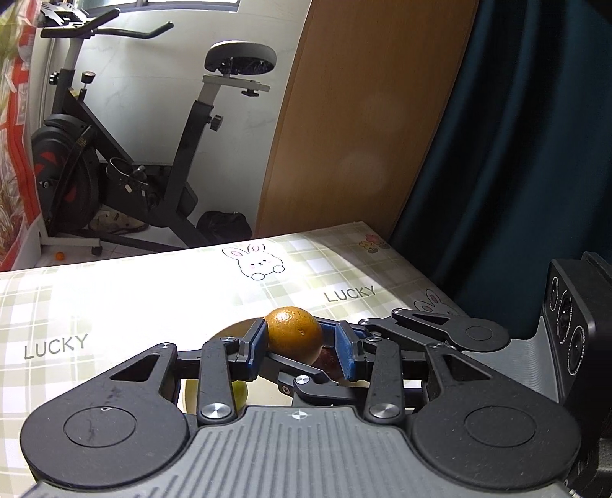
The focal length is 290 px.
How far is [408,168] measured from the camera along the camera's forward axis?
1.817 ft

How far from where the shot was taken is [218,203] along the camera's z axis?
1.270 meters

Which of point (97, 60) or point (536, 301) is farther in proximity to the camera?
point (97, 60)

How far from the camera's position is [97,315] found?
0.895 ft

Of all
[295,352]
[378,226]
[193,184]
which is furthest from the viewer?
[193,184]

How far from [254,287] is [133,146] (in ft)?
3.478

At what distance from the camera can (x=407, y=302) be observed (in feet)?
1.414

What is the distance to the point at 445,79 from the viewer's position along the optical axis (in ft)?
1.409

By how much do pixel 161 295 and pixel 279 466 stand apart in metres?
0.333

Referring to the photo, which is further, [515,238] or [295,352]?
[515,238]

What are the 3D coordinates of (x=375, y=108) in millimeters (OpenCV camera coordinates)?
(141, -282, 476)

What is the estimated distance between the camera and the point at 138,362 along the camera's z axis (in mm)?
80

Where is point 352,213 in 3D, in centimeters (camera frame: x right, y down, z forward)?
(11.4, -9.8, 62.0)

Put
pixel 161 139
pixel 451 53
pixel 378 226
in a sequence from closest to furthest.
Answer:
pixel 451 53, pixel 378 226, pixel 161 139

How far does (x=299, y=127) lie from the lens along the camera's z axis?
19.66 inches

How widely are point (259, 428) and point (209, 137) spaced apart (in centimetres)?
122.0

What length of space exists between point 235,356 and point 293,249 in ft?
1.239

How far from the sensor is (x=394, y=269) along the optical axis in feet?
1.636

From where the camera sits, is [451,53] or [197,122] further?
[197,122]

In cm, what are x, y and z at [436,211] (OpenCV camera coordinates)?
(28.6, -9.8, 55.2)

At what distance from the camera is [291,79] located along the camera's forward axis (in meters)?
0.445

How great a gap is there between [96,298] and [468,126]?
2.239ft

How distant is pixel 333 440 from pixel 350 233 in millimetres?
533
